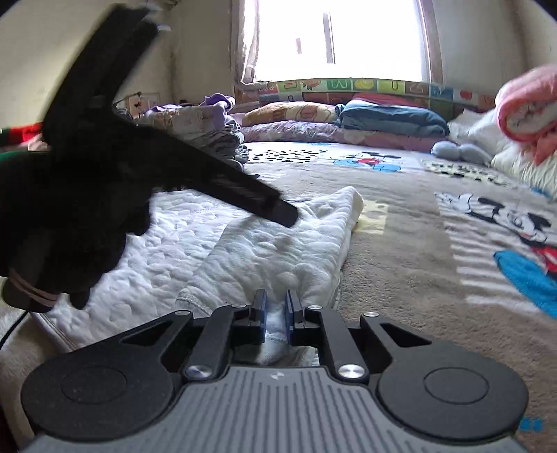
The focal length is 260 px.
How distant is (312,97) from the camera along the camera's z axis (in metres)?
1.607

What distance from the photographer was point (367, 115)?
1135 mm

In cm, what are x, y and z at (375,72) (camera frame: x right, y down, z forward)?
(70.6, -115.3, 147.0)

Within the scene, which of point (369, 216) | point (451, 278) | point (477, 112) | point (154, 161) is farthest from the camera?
point (477, 112)

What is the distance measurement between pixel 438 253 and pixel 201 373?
253mm

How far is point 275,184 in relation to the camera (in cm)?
47.9

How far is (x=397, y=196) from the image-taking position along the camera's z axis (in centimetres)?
39.7

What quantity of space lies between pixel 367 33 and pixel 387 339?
2.066 m

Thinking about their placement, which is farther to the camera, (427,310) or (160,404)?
(427,310)

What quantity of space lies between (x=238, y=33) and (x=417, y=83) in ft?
4.276

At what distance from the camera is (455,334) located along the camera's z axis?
5.20 inches

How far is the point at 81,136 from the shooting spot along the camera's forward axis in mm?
85

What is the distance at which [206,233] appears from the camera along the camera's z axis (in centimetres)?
26.8

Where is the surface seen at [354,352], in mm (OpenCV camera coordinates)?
(22, 32, 64)

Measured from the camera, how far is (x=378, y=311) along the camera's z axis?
0.550 ft

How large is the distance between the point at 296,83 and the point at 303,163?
1264 millimetres

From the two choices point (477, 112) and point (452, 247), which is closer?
point (452, 247)

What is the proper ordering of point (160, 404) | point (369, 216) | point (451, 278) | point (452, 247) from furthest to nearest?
point (369, 216)
point (452, 247)
point (451, 278)
point (160, 404)

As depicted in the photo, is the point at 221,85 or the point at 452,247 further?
the point at 221,85

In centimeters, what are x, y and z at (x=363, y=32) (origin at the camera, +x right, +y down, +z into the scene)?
(63.8, -146.6, 136.1)

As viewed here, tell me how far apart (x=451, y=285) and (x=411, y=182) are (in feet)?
1.152

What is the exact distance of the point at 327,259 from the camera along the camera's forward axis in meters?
0.165

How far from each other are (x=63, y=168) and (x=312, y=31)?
6.819 ft
